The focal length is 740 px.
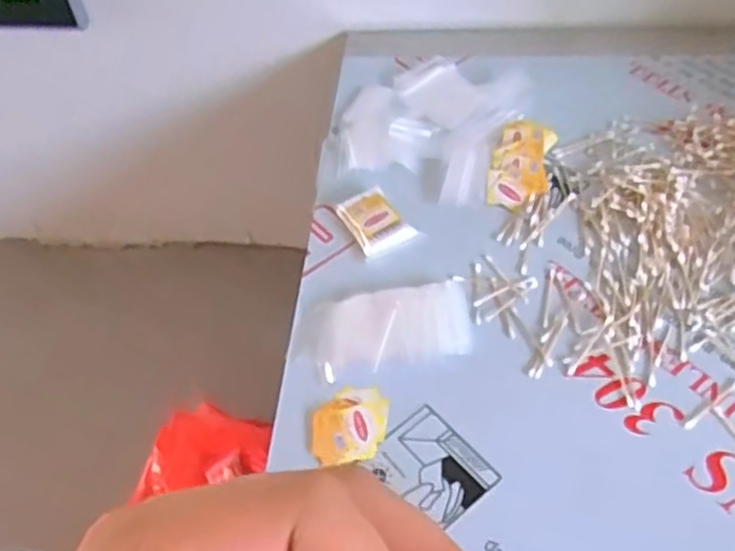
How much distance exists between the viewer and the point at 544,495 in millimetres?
600

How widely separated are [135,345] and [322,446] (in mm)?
753

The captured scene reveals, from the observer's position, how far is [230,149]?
1.308m

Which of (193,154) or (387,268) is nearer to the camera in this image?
(387,268)

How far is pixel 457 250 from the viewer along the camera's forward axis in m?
0.762

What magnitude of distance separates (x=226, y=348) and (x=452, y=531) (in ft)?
2.565

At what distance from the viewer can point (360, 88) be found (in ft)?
3.090

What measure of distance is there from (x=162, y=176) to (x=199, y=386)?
0.384 m

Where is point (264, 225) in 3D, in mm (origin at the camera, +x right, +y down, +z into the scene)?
(-194, -94, 1397)

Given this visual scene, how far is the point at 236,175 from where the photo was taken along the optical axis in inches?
52.76

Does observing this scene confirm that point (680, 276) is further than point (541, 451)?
Yes

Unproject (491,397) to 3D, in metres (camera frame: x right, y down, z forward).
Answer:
(0.109, 0.107, 0.651)

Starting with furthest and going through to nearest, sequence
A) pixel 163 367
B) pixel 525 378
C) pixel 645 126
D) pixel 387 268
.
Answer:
pixel 163 367, pixel 645 126, pixel 387 268, pixel 525 378

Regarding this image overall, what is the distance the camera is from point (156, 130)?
50.25 inches

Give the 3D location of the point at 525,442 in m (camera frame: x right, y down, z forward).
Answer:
(0.134, 0.141, 0.628)

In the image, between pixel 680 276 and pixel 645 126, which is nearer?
pixel 680 276

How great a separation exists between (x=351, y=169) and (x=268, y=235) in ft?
1.933

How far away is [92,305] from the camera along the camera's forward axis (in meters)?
1.314

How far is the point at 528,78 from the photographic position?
92.1cm

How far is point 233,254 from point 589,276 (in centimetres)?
83.3

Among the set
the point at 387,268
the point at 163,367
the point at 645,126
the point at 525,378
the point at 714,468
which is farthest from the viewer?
the point at 163,367

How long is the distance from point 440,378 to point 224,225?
824 mm

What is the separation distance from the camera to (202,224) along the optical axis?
1405 mm
